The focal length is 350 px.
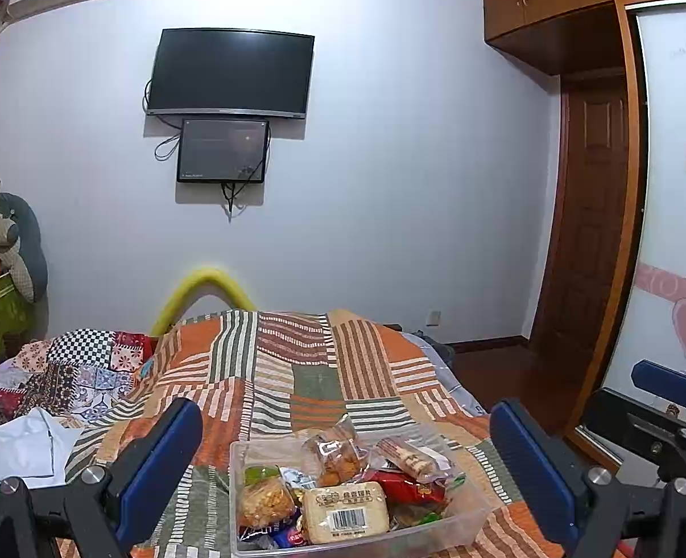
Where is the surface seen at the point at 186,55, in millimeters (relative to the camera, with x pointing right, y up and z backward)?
(-692, 1004, -1211)

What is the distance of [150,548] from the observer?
0.820ft

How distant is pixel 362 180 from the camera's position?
5.548ft

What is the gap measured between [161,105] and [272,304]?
43.20 inches

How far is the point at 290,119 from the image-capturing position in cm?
150.4

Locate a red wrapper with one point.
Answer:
[413, 488]

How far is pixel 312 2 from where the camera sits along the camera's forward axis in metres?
1.35

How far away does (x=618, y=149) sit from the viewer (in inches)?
58.72

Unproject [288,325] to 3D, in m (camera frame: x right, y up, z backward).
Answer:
(-0.138, -0.118, -0.876)

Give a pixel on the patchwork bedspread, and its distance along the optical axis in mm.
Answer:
[302,377], 724 mm

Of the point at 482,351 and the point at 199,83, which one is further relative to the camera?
the point at 482,351

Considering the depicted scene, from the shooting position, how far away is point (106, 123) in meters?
1.22

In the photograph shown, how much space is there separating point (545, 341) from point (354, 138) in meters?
1.80

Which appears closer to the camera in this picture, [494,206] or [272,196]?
[272,196]

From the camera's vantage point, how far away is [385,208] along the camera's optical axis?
1.77m

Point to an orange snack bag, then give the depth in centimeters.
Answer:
(260, 500), 26.6 centimeters

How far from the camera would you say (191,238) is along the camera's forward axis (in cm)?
150.1

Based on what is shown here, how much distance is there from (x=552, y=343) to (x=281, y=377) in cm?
205.0

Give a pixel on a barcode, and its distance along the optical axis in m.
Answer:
(346, 512), 0.258 m

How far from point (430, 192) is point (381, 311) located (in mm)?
706

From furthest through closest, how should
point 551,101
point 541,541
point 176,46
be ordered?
point 551,101
point 176,46
point 541,541
